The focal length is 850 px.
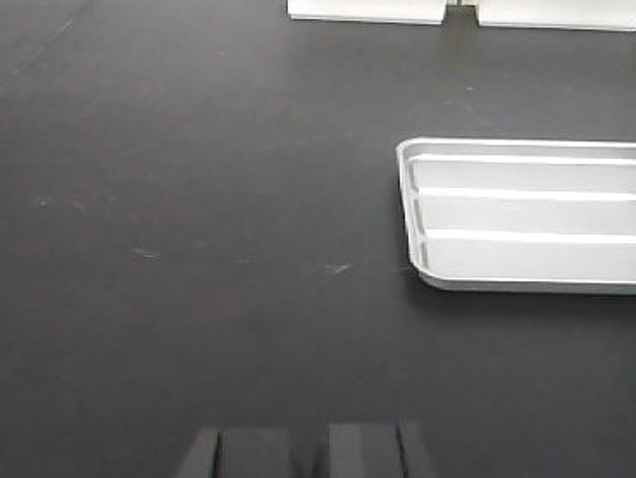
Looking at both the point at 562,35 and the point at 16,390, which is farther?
the point at 562,35

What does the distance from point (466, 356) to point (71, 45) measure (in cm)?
45.2

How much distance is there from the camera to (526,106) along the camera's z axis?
1.910 ft

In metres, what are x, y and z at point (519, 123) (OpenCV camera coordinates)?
(0.131, -0.075, 0.559)

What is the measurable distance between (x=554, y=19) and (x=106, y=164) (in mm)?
401

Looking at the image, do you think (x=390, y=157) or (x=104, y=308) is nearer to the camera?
(x=104, y=308)

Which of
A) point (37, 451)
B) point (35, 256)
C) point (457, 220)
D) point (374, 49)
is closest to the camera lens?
point (37, 451)

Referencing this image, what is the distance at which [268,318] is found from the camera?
37.5 cm

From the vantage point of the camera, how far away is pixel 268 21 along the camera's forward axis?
73.3 centimetres

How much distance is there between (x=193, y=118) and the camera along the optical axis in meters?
0.559

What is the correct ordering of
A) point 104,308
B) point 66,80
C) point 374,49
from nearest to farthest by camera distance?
point 104,308 < point 66,80 < point 374,49

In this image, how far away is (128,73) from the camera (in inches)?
24.64

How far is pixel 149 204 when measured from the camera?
459 mm

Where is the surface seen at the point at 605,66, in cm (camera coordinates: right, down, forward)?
(21.7, -12.9, 65.2)

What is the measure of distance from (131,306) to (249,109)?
227 millimetres

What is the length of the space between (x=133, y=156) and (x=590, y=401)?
11.81 inches

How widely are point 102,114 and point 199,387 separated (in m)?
0.279

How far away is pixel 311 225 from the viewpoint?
1.458ft

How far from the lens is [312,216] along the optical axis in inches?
17.78

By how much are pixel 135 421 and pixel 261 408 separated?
1.89 inches

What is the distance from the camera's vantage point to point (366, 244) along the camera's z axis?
429mm

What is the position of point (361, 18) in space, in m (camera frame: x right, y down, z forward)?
(0.037, -0.185, 0.727)

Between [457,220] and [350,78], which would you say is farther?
[350,78]
